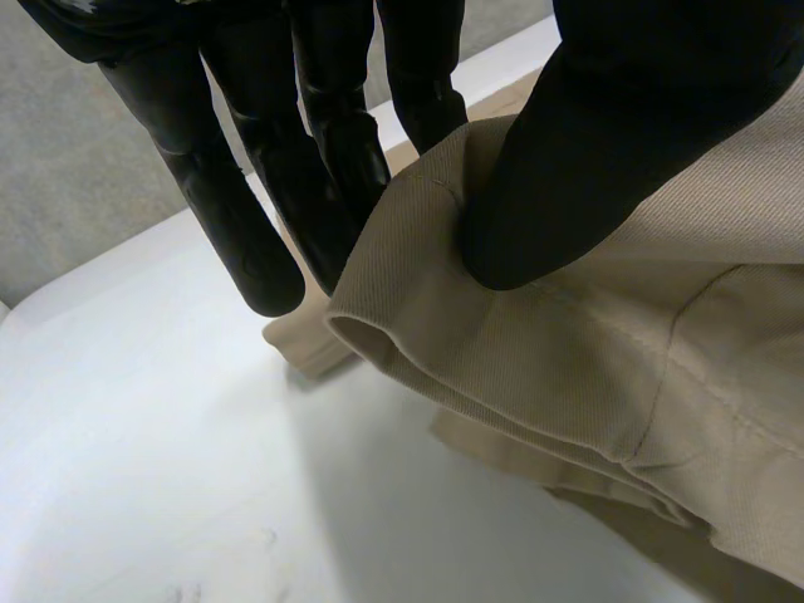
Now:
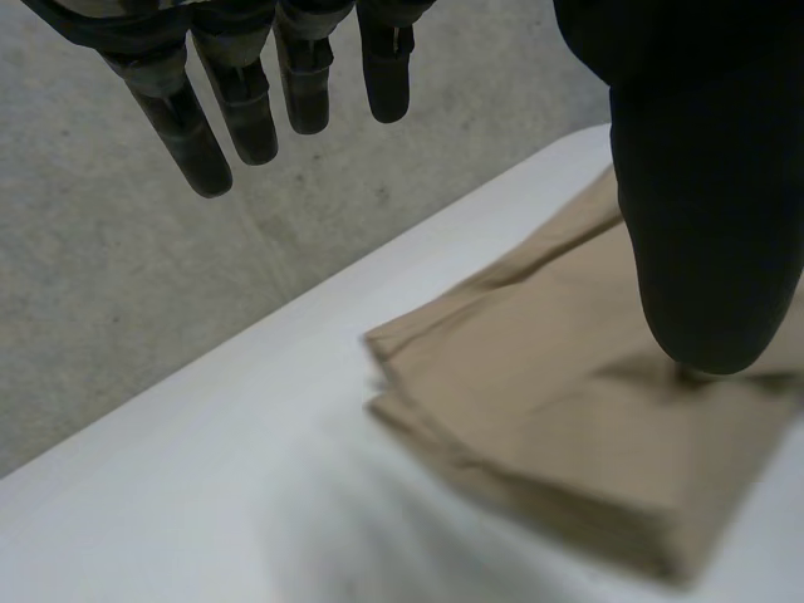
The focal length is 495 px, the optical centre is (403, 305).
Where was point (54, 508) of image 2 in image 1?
[161, 270]
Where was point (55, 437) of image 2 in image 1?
[157, 216]
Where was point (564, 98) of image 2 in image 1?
out of view
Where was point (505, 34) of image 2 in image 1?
out of view
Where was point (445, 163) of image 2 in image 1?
out of view
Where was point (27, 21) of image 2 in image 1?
out of view
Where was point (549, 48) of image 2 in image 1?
out of view
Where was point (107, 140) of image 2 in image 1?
out of view
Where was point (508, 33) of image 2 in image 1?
out of view
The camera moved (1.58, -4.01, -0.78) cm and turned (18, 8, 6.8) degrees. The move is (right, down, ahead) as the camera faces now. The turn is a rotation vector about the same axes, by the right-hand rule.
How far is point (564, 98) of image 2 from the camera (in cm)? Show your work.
In image 1: out of view, so can't triangulate
Depth ~ 95.6 cm
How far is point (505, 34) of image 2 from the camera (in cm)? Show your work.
In image 1: out of view, so can't triangulate
Depth ~ 86.7 cm
